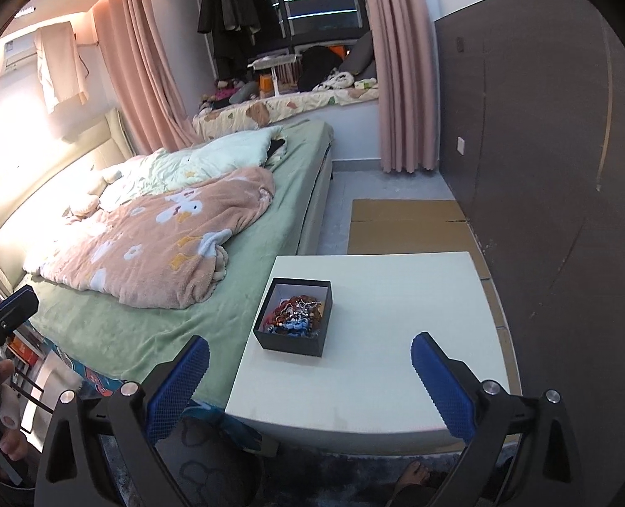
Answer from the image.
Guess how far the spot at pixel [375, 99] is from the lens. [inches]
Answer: Around 60.8 in.
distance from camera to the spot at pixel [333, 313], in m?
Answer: Around 0.458 m.
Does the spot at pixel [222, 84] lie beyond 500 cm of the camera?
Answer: No.
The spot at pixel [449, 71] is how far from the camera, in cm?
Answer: Around 111.5 cm.
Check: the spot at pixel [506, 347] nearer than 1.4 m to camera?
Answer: Yes.
